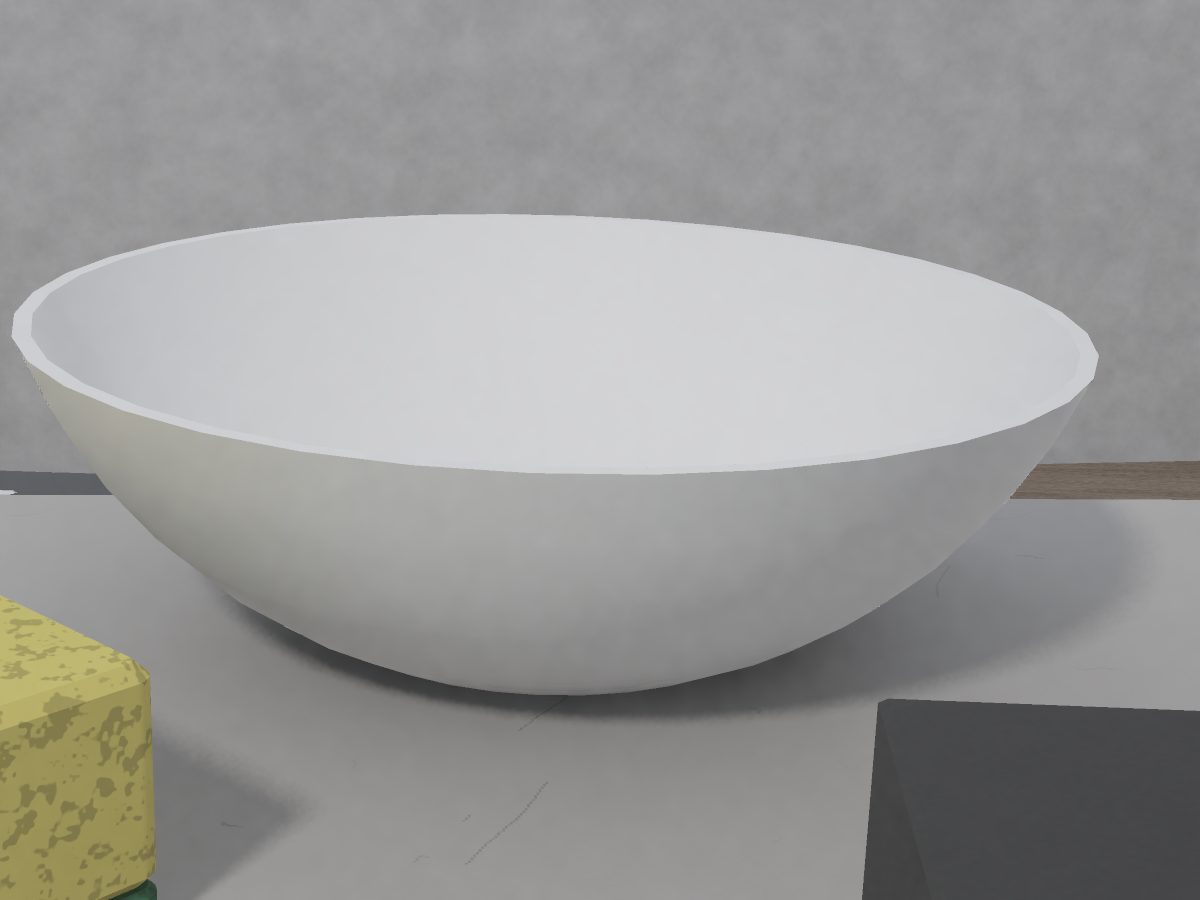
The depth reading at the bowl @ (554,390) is 0.433 m.
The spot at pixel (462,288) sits 0.438 m from the camera.
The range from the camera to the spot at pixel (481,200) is 2.710 m.
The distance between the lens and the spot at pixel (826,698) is 0.336 m.
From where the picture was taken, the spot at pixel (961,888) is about 0.153 m away.
